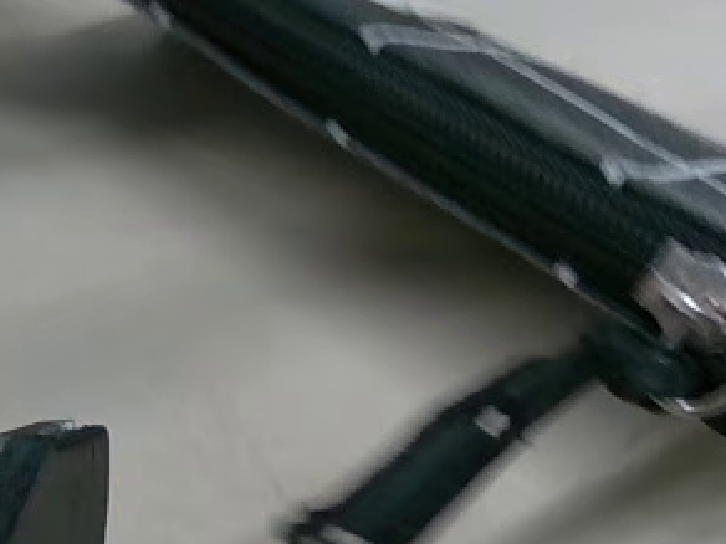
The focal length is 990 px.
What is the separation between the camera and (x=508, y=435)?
0.362ft

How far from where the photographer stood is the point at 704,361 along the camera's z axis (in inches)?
4.50

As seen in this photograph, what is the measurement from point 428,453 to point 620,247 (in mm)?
43

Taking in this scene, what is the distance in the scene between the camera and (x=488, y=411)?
0.11 metres

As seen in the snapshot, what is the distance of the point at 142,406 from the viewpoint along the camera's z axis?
15.9cm

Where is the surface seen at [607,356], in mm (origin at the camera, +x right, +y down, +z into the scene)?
(31, 11, 125)

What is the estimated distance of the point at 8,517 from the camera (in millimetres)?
69

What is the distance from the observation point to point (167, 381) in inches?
6.43

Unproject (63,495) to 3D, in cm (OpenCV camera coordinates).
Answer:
(-2.5, 1.9, 8.1)

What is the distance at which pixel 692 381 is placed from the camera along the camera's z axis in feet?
0.37

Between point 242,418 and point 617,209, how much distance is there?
6.6 cm

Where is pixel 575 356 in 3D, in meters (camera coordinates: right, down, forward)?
(0.028, 0.011, 0.128)

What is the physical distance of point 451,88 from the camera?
5.97 inches

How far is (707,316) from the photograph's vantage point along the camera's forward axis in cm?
11.2
